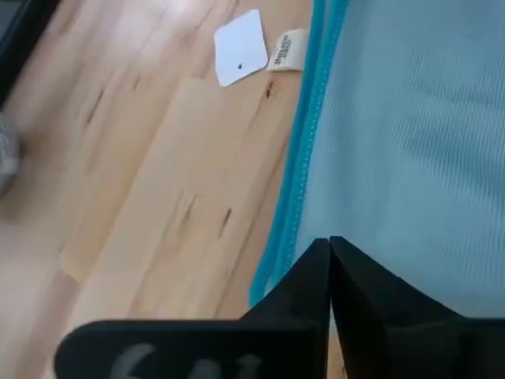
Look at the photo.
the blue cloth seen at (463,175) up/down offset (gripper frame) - Up by 16mm.
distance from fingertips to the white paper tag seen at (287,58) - 127mm.
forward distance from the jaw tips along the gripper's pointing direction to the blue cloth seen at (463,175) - 34mm.
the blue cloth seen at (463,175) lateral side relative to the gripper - Right.
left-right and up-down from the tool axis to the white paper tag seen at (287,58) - Left by 14mm, up by 61mm.
